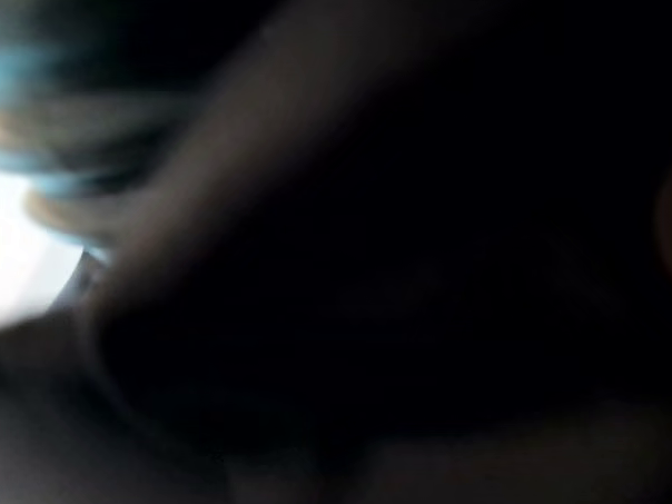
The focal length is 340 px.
Say how far point (142, 285) is from point (333, 145).
(a) 12.5 centimetres (b) 5.1 centimetres (c) 19.5 centimetres (d) 8.0 centimetres
(b) 5.1 centimetres
please estimate depth for point (446, 480)
(a) 15.1 centimetres (b) 30.9 centimetres (c) 7.4 centimetres (d) 63.0 centimetres
(c) 7.4 centimetres
So is point (279, 80) further from the camera than 20 centimetres, would you say?
(a) Yes (b) No
(b) No
Tell me the distance from the viewpoint to point (104, 173).
(a) 4.0 centimetres (b) 2.0 centimetres (c) 1.0 centimetres (d) 8.1 centimetres
(d) 8.1 centimetres
